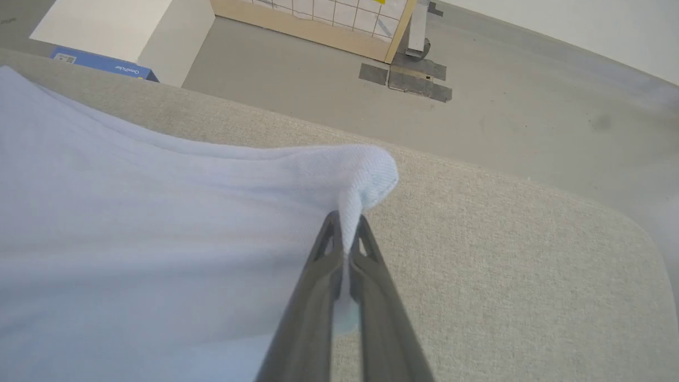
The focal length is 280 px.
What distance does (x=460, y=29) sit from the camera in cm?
81.1

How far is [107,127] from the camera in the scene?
218 mm

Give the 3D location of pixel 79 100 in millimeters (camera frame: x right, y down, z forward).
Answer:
(-237, -83, 239)

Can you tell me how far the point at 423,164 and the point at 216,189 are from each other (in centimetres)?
19.3

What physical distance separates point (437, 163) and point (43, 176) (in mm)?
339

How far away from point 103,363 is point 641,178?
1.15 meters

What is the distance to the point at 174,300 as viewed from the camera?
18.4 centimetres

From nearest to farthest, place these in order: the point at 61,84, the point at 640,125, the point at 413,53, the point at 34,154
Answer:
the point at 34,154 → the point at 61,84 → the point at 413,53 → the point at 640,125

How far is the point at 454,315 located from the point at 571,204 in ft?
0.63

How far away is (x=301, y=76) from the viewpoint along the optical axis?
700 mm

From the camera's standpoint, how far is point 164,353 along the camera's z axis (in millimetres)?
175

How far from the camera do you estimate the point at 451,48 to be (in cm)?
78.6

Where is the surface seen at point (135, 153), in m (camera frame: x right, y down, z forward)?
(-0.161, -0.030, 0.213)

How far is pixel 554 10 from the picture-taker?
2.283 ft

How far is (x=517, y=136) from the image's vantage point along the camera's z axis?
0.73m

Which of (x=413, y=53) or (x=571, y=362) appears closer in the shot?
(x=571, y=362)

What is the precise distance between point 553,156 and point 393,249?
728mm

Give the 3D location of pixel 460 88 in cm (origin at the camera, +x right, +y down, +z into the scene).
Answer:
(32.5, -27.6, 74.7)

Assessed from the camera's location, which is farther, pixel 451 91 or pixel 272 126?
pixel 451 91

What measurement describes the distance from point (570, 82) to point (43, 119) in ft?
3.74

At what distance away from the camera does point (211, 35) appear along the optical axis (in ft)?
2.33

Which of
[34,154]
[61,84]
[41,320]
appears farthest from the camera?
[61,84]

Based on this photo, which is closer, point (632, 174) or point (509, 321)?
point (509, 321)
